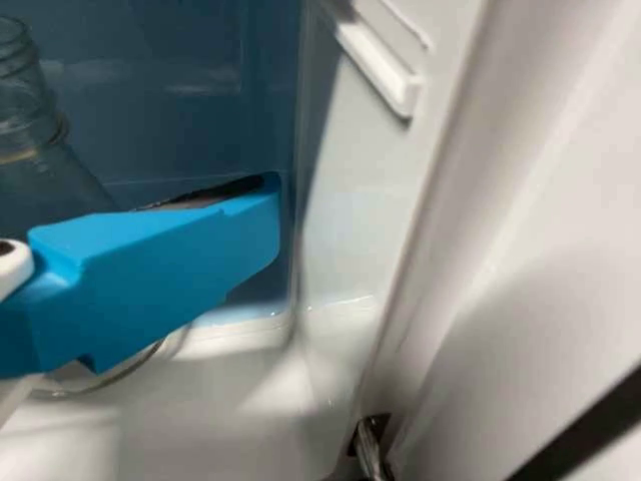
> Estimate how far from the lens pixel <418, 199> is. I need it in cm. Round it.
9 cm
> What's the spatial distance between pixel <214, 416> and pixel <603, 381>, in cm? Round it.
16 cm
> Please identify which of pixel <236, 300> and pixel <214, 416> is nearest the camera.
pixel <214, 416>
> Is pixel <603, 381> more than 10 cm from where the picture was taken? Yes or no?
no
